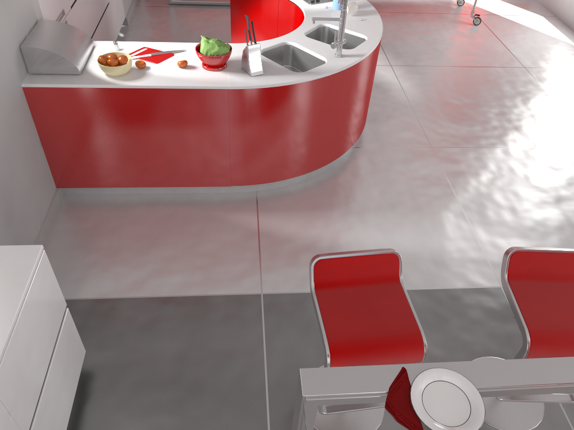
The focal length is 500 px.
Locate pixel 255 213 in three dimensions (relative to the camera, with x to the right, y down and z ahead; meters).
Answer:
(-0.22, -0.01, 3.49)

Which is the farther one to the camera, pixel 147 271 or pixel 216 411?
pixel 147 271

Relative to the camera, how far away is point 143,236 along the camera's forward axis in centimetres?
327

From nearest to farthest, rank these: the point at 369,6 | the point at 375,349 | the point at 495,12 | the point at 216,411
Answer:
the point at 375,349, the point at 216,411, the point at 369,6, the point at 495,12

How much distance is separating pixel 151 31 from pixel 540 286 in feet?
16.3

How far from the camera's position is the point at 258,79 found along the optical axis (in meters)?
3.10

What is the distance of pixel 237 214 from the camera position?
3473 mm

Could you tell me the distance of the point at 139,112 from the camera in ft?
10.1

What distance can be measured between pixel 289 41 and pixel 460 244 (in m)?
1.85

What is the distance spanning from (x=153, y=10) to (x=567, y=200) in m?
4.99

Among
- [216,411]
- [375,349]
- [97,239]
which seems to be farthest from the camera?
[97,239]

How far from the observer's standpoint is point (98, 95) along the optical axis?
299 centimetres

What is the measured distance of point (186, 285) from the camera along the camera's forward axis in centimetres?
299

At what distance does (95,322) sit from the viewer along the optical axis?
2763 millimetres

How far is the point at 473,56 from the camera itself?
5582 mm

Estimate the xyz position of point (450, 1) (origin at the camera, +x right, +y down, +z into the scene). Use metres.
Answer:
(2.25, -2.93, 6.83)

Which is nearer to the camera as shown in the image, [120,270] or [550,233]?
[120,270]

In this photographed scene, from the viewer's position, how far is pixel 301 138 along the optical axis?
11.3 feet

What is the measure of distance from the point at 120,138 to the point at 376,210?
1.82 metres

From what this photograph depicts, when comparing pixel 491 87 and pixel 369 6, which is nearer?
pixel 369 6

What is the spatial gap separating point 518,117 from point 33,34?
406cm

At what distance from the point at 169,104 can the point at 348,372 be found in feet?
7.03

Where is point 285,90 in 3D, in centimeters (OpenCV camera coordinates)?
(-1, -78, 312)
